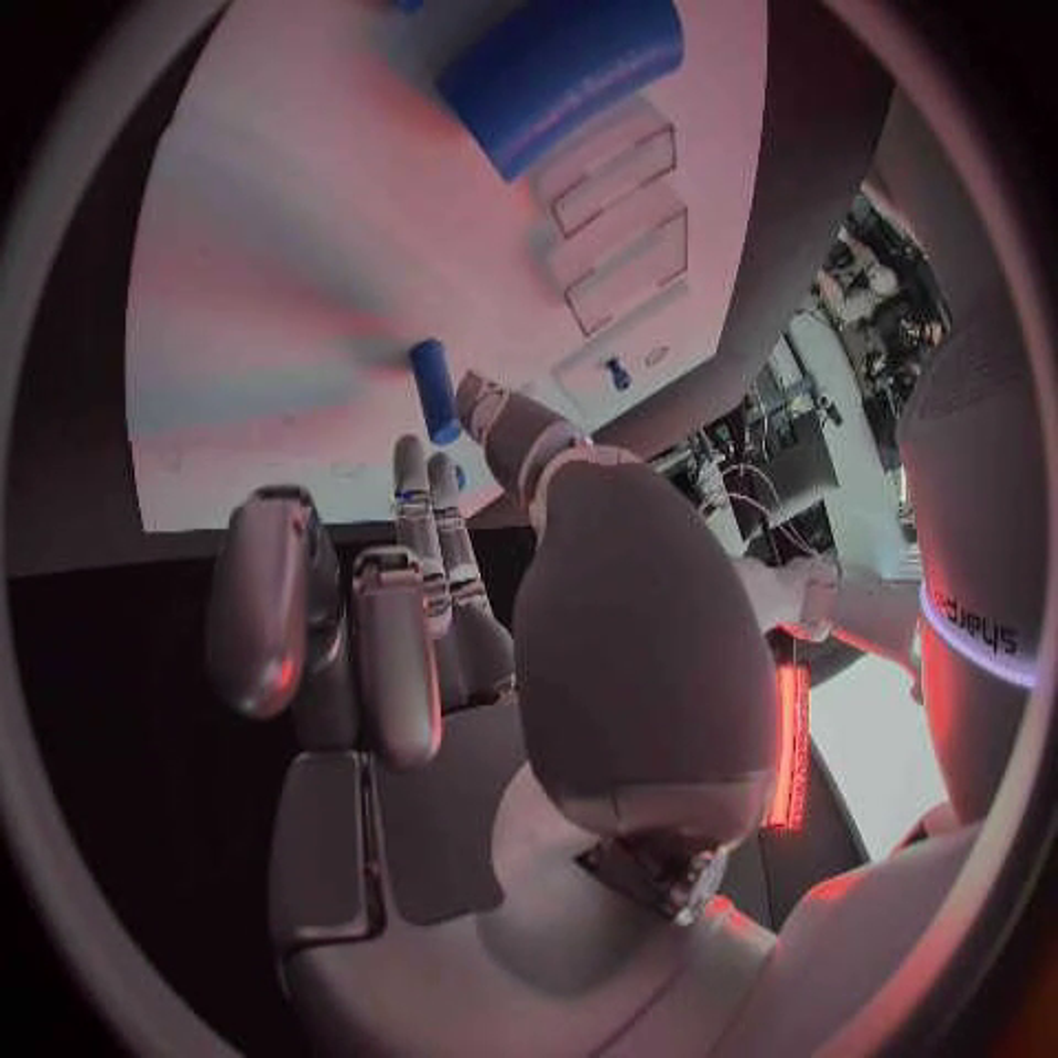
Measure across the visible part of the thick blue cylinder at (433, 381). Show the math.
Real span ≈ 4.1 cm
Opposite edges: (425, 343), (447, 444)
Span in pixels = sqrt((447 - 425)^2 + (444 - 343)^2) = 103 px
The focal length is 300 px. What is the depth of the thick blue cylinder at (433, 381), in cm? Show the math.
Distance = focal length * real span / span in pixels = 300 * 4.1 / 103 = 11.9 cm
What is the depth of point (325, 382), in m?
0.119
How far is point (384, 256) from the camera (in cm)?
8.5
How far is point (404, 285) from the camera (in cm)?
10.0
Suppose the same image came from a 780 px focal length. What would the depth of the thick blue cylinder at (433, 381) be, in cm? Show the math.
Distance = focal length * real span / span in pixels = 780 * 4.1 / 103 = 31.0 cm
